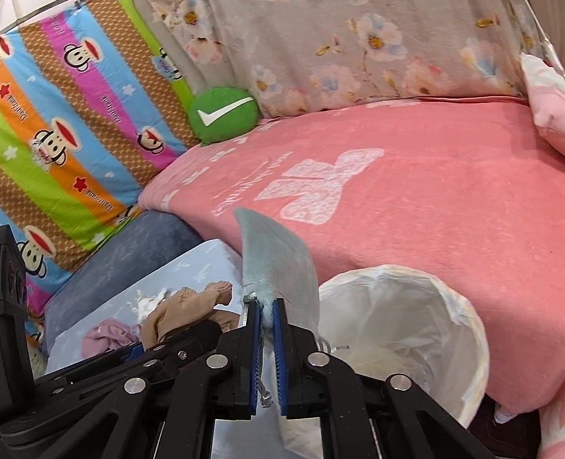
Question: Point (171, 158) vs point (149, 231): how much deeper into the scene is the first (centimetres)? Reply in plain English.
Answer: The gap is 31.4 cm.

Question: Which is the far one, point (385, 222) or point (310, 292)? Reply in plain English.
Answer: Farther: point (385, 222)

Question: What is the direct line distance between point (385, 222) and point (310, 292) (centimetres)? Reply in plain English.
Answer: The distance is about 25.2 cm.

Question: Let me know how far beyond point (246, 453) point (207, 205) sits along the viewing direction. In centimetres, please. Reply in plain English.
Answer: It's 45.9 cm deeper.

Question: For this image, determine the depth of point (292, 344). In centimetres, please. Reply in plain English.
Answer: Its depth is about 9.0 cm.

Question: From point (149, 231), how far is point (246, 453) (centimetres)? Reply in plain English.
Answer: It's about 82.7 cm.

